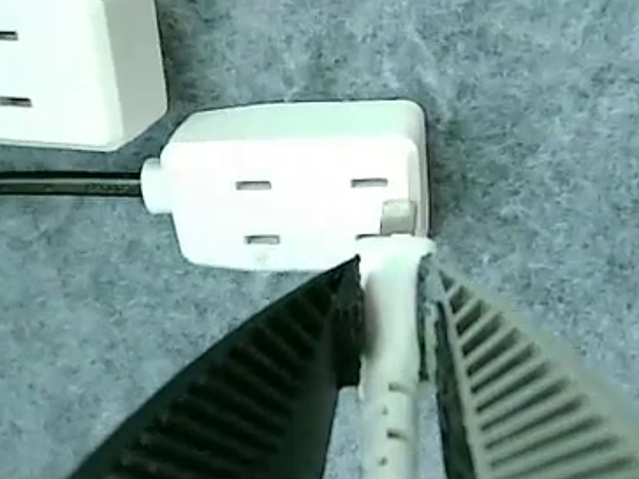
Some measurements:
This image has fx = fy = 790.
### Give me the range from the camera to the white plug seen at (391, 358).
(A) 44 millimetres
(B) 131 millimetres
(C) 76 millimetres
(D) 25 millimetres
B

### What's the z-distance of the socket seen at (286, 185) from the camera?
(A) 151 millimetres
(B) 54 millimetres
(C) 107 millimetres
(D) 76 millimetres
A

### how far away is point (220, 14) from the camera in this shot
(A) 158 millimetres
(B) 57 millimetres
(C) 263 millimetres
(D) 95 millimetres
A

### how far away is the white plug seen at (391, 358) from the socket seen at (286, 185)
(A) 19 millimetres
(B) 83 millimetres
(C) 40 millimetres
C

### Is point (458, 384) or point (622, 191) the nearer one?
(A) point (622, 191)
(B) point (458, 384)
B

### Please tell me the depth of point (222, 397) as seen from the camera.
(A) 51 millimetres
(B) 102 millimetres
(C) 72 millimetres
B

